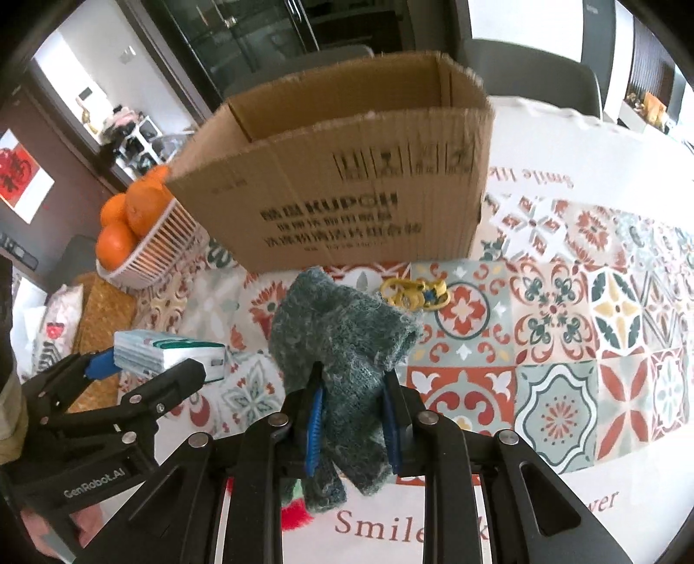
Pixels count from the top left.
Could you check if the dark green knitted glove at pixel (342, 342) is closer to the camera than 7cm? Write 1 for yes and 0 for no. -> 0
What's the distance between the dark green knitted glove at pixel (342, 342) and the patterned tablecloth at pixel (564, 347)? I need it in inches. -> 8.1
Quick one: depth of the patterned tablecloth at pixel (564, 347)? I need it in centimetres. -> 17.9
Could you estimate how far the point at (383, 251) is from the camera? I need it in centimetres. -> 23.0
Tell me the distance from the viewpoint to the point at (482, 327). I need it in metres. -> 0.208
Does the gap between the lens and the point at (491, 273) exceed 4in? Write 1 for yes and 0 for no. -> 1
